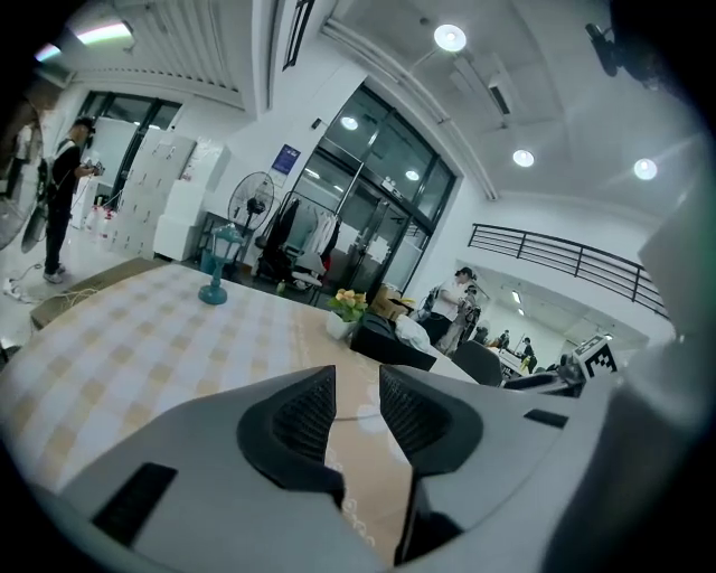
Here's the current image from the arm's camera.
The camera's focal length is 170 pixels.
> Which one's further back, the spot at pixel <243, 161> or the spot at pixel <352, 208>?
the spot at pixel <352, 208>
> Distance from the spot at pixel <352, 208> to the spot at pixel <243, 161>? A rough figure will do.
2.2m
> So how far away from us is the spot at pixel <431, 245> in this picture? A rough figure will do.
4.5m
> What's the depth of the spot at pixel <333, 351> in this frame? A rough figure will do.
0.4m
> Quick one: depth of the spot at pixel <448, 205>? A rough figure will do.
4.3m
